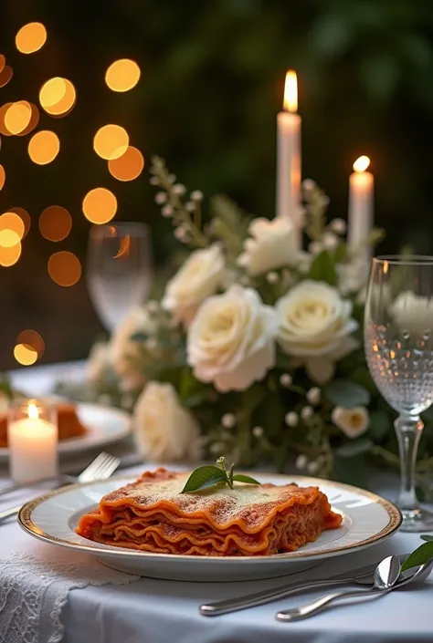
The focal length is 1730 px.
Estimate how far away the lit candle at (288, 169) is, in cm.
160.4
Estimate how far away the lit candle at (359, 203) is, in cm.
176.9
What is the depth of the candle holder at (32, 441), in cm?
152.4
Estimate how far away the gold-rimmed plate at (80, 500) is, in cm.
126.2
